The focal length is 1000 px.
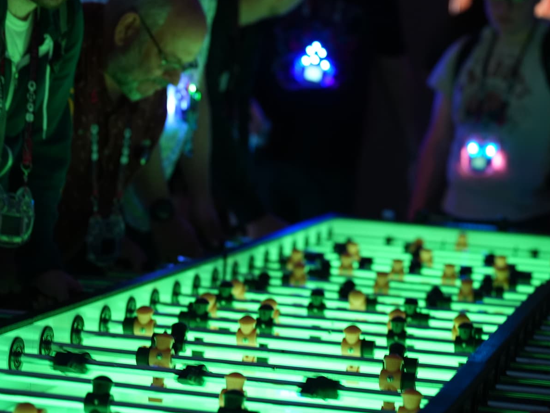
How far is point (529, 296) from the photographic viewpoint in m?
2.48

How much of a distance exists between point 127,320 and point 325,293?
70cm

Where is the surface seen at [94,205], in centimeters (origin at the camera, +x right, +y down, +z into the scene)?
(-56, 0, 311)

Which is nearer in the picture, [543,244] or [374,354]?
[374,354]

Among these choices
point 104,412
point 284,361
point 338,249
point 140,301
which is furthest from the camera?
point 338,249

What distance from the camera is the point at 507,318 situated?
2.21 m

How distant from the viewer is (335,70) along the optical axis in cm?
519

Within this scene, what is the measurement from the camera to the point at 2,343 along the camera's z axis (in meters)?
1.84

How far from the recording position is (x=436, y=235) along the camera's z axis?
12.4 ft

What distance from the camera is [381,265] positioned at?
3262mm

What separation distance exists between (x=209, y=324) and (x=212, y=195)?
8.16 ft

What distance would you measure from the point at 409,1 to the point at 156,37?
4502 millimetres

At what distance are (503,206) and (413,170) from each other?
2.59ft

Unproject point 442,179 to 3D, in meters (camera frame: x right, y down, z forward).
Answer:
(0.84, -0.14, 4.99)

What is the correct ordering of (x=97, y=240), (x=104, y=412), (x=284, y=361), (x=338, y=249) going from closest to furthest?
(x=104, y=412) → (x=284, y=361) → (x=97, y=240) → (x=338, y=249)

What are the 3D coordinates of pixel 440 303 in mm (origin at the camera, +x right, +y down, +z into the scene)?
(432, 253, 2596)

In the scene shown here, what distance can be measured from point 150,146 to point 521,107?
6.20 feet

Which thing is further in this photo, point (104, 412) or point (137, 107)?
point (137, 107)

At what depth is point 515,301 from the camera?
8.90ft

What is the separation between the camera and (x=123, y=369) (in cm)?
189

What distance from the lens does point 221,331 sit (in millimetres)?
2246

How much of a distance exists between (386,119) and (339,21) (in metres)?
2.24
